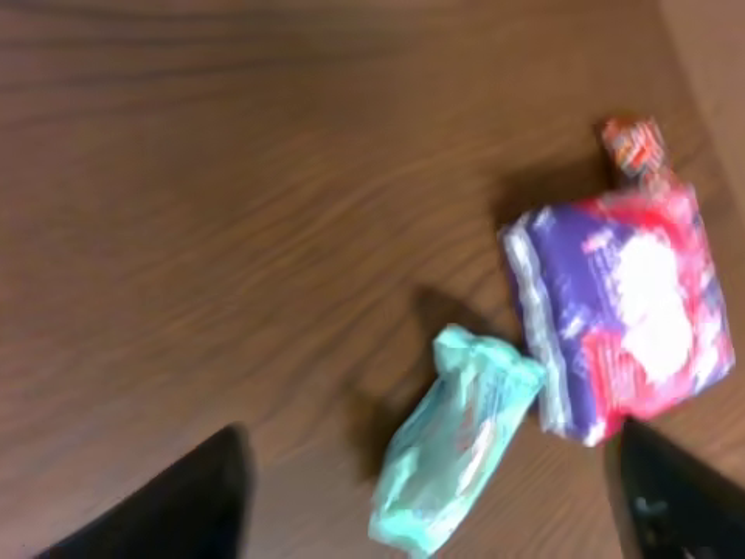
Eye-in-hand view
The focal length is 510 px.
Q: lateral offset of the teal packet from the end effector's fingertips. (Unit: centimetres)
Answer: 1.5 to the right
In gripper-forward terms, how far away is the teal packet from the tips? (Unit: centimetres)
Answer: 12.8
